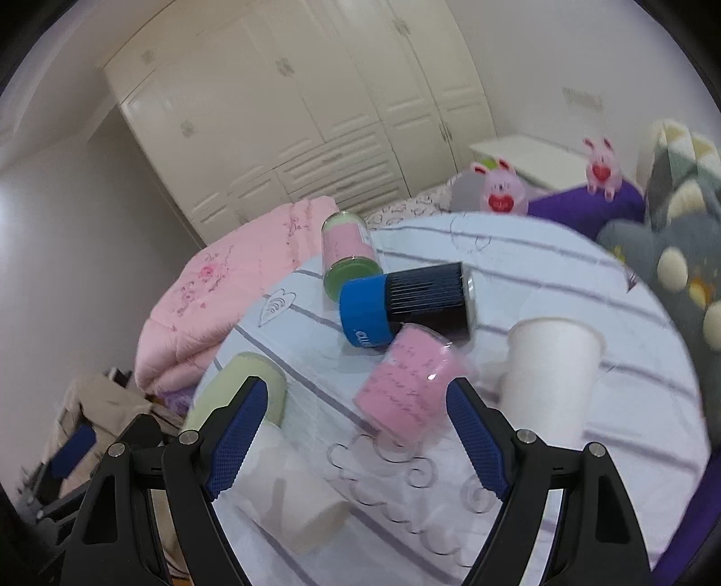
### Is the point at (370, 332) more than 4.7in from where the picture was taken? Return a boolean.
true

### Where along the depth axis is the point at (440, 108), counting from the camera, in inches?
approximately 56.0in

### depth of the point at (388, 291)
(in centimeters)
approximately 22.2cm

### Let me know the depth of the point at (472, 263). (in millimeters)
approximately 287mm

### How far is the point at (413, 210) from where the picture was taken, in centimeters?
approximately 134.8cm

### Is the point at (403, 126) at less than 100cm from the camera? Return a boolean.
false

